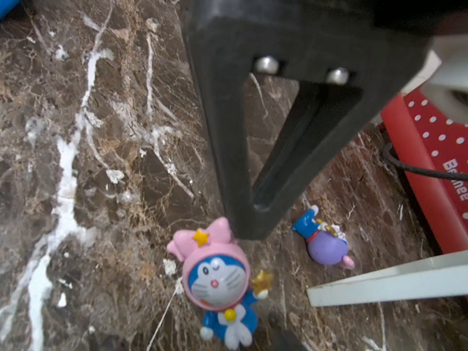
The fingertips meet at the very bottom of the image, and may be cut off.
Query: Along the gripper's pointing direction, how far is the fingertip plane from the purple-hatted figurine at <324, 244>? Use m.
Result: 0.095 meters.
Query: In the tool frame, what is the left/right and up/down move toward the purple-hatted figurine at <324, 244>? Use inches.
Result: 3.6 inches right / 1.0 inches down.
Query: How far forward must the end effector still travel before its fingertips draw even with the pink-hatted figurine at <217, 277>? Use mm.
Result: 16 millimeters.
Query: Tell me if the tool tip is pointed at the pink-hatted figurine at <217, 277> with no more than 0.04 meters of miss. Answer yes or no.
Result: Yes.
